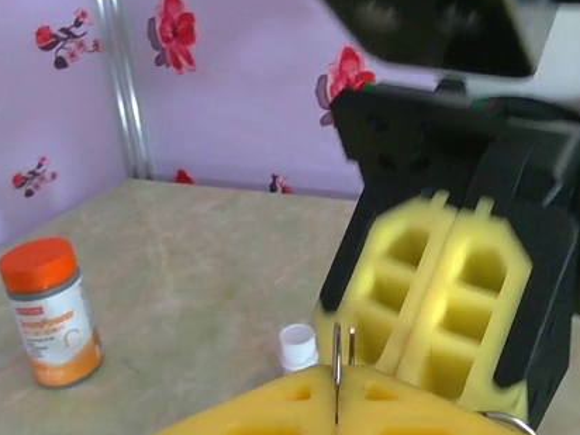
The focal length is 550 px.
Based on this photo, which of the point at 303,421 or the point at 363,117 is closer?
the point at 303,421

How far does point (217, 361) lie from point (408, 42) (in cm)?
39.2

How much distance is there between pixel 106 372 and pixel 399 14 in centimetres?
43.3

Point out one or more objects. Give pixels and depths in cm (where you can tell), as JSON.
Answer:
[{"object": "tiny white cap", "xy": [299, 345], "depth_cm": 39.6}, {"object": "thin wire keyring", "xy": [338, 345]}]

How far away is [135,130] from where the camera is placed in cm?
89.6

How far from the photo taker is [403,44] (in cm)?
11.8

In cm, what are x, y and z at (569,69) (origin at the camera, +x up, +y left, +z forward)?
(3.7, -7.0, 13.2)

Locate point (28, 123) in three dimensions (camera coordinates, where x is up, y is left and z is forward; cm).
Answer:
(12.5, 34.1, 74.2)

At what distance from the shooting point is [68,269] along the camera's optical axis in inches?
16.85

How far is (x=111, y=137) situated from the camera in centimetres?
87.7

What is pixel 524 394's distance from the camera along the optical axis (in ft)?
0.352

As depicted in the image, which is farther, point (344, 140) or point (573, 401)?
point (573, 401)

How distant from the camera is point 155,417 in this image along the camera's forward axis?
1.367 feet

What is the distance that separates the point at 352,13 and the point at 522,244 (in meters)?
0.061

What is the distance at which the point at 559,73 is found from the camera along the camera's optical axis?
0.134 meters

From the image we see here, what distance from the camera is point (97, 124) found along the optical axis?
0.848 metres

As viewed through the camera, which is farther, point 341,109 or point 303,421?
point 341,109

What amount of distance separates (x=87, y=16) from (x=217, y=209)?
348 millimetres
